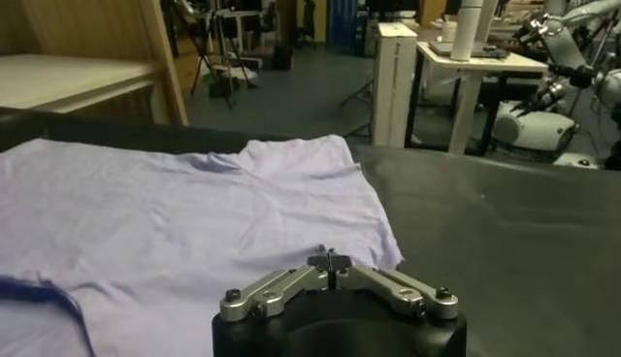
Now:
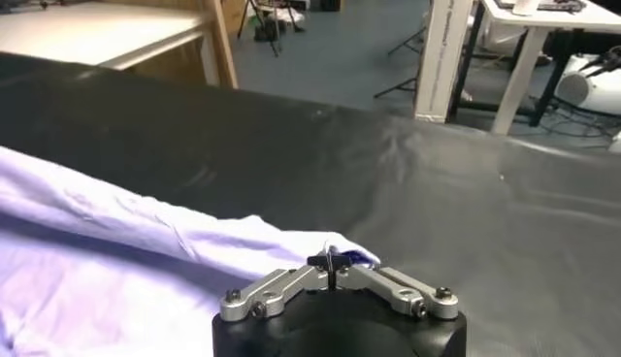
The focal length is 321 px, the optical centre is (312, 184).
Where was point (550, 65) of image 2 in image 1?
[483, 111]
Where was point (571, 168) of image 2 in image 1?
[543, 183]
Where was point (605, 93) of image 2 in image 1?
[533, 132]
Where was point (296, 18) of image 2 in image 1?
[249, 76]
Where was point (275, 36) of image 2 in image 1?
[229, 92]
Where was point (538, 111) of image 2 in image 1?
[480, 150]
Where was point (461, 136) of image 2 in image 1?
[430, 159]
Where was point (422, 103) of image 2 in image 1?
[379, 141]
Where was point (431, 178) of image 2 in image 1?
[408, 201]
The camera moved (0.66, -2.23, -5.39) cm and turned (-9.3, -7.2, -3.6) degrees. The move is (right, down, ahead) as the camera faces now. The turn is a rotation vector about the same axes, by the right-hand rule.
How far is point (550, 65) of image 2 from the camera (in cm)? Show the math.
In image 1: (483, 111)
Lens distortion: small
Without the rotation = (483, 111) rotated by (9.3, 7.2, 3.6) degrees = (557, 59)
Parallax in x = 557 − 550 = 7 px, too small to triangulate
Estimated depth ≈ 274.1 cm
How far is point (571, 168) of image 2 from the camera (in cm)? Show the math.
In image 1: (543, 183)
Lens distortion: small
Without the rotation = (543, 183) rotated by (9.3, 7.2, 3.6) degrees = (615, 145)
Parallax in x = 615 − 571 = 44 px
Pixels from centre = 615 − 312 = 303 px
Depth = (focal length × move right − pixels from centre × move ahead) ÷ parallax = (321 × 0.66 − 303 × (-5.39)) ÷ 44 = (211.86 − (-1633.17)) ÷ 44 = 1845.03 ÷ 44 = 41.9 cm
